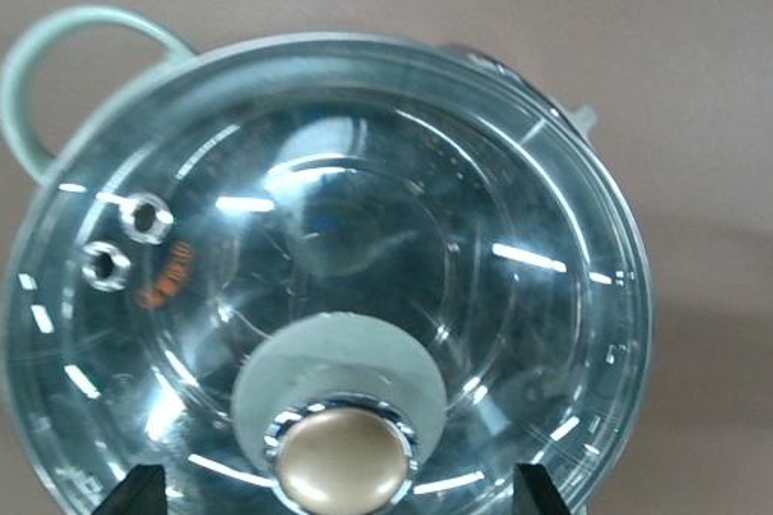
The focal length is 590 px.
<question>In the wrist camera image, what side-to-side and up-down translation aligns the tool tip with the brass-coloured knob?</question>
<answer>0.1 cm left and 0.3 cm up</answer>
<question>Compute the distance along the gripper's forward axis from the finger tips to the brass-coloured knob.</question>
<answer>about 0.7 cm</answer>
